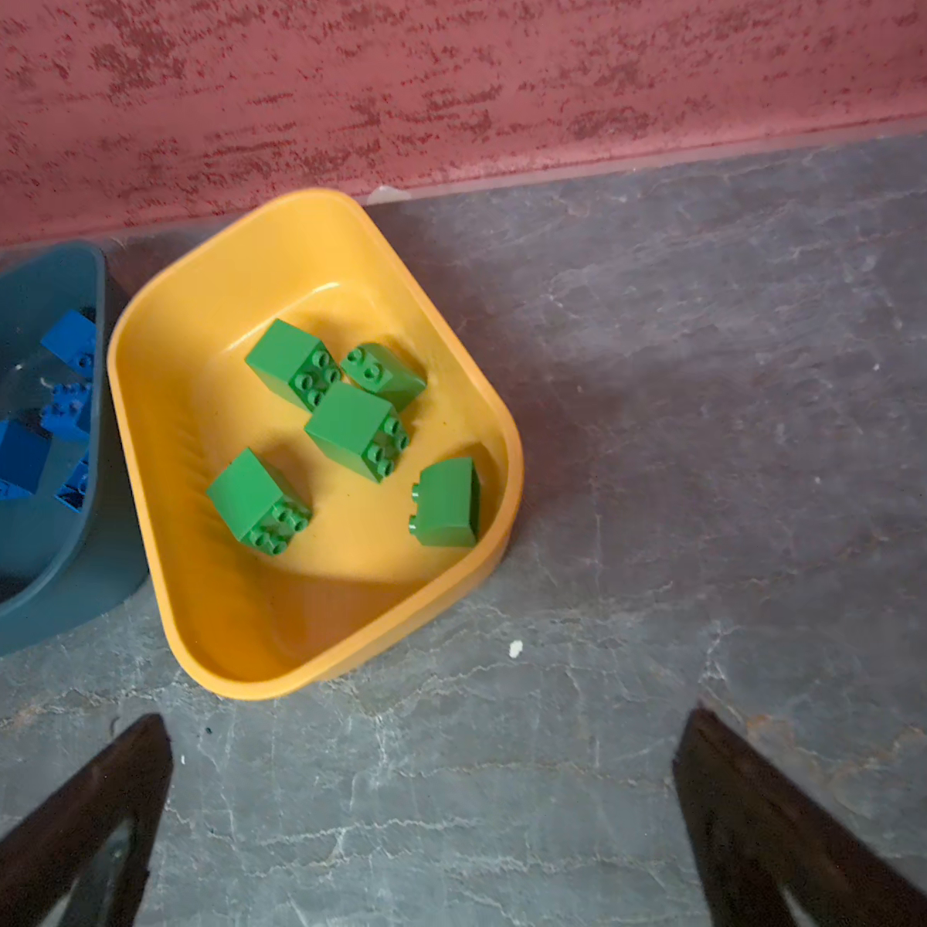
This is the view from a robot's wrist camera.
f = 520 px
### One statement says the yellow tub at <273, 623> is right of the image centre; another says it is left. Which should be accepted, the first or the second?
The second.

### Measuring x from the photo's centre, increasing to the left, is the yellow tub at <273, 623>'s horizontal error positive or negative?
Positive.

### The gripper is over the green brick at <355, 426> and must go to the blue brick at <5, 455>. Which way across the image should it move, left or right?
Left.

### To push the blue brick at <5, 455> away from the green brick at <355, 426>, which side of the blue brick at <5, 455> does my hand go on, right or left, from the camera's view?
Right.

